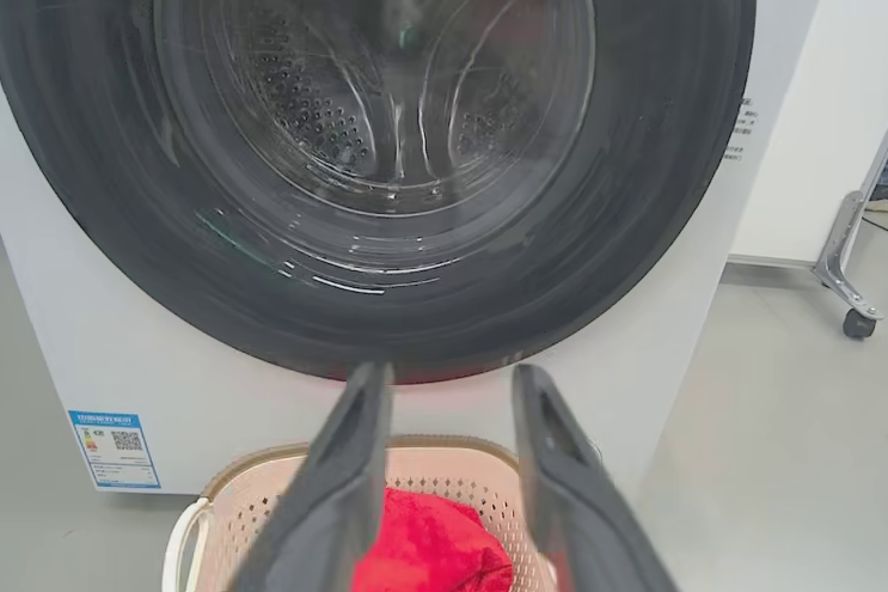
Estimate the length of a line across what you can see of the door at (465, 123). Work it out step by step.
Real size ≈ 44.0 cm
Opposite edges: (18, 123), (733, 123)
Apparent size = 733 - 18 = 715 px
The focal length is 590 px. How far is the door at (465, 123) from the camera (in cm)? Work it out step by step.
Depth = focal length * real size / apparent size = 590 * 44.0 / 715 = 36.3 cm
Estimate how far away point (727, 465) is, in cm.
62.2
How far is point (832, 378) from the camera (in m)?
0.78
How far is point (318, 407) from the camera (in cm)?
52.0
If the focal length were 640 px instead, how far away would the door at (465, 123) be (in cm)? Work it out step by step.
Depth = focal length * real size / apparent size = 640 * 44.0 / 715 = 39.4 cm
